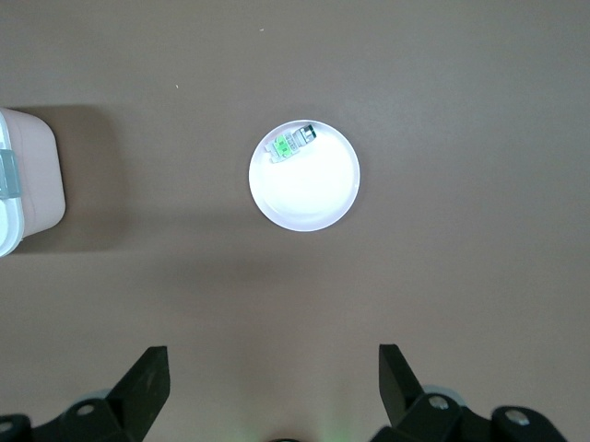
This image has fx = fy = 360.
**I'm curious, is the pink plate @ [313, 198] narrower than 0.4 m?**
yes

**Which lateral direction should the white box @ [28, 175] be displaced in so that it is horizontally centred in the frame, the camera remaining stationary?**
right

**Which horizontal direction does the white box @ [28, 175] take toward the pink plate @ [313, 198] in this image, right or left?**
right

